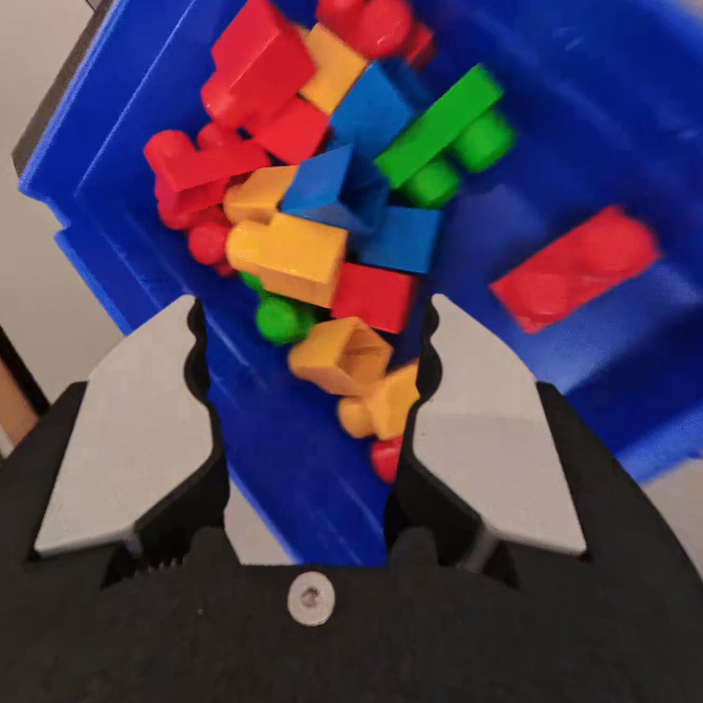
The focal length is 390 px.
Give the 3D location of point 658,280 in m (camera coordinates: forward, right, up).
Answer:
(0.205, 0.148, 0.036)

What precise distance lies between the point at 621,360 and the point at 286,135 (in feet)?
0.70

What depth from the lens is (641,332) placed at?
211 mm

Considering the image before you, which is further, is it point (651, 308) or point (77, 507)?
point (651, 308)

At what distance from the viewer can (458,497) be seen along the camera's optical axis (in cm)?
6.8

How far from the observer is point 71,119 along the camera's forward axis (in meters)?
0.17

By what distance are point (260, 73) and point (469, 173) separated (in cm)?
12.1

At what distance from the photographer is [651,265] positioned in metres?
0.20

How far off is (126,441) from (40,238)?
356mm

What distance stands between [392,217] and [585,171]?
0.299ft

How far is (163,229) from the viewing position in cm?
23.8

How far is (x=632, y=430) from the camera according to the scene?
0.604 feet

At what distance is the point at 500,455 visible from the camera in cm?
7.6

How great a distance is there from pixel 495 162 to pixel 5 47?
16.16 inches

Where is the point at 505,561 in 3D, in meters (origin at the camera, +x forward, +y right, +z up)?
(0.063, 0.022, -0.031)

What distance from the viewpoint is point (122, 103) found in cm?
18.2

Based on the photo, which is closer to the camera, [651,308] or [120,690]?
[120,690]

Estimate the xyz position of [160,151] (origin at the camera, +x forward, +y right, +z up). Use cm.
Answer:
(20.0, -10.6, 11.1)

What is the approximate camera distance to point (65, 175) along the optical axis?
0.19 m

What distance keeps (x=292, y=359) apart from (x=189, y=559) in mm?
177
